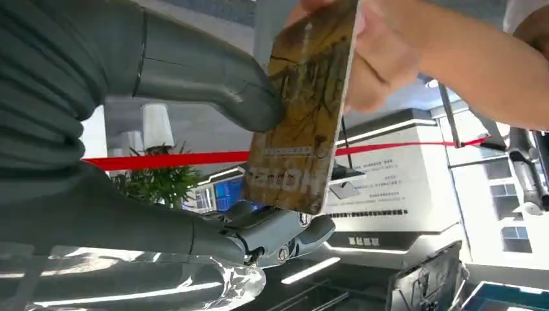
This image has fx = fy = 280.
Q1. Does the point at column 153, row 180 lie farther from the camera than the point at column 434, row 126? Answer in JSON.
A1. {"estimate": false}

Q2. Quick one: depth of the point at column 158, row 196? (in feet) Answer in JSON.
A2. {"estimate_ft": 9.1}

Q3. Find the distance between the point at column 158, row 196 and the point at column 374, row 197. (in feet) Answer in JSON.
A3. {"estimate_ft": 13.6}

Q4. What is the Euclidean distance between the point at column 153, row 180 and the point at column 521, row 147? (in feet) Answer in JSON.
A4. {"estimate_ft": 9.3}

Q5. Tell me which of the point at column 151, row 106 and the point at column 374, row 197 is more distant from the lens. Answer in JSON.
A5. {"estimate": "point at column 374, row 197"}

